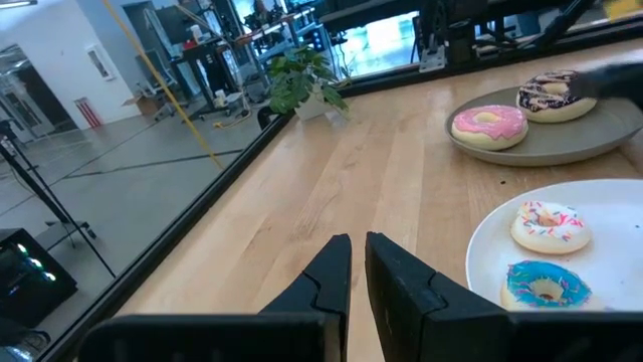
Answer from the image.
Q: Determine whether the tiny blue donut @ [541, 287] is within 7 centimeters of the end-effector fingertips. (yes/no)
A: no
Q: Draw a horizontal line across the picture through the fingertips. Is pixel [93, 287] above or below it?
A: below
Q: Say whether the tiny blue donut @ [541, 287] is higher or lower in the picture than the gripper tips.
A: lower
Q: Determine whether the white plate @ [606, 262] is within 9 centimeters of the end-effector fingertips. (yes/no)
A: no
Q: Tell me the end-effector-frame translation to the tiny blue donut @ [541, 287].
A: right by 13.4 centimeters, down by 8.2 centimeters, forward by 8.2 centimeters
